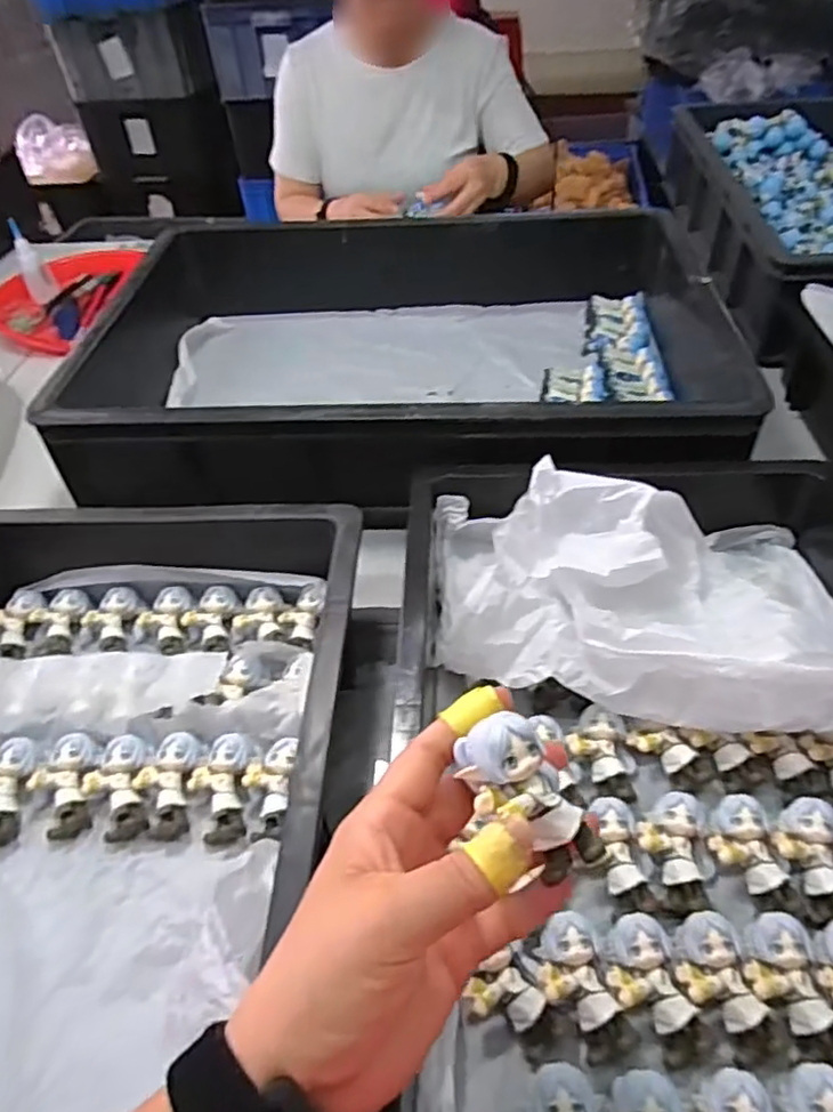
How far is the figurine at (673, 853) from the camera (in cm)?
39.2
